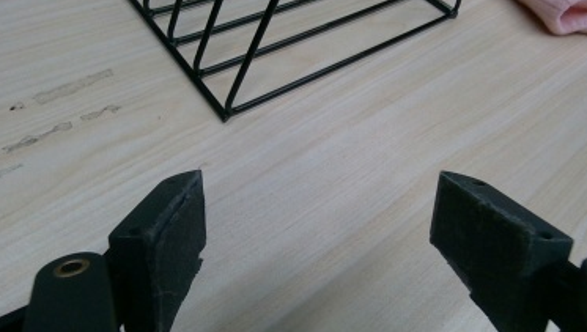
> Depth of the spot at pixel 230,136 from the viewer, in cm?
17.3 cm
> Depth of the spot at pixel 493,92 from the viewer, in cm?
21.2 cm
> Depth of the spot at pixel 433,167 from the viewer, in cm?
17.6 cm
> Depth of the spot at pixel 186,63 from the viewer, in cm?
19.4 cm
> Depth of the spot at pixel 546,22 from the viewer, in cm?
25.2 cm
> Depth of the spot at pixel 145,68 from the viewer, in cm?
19.2 cm
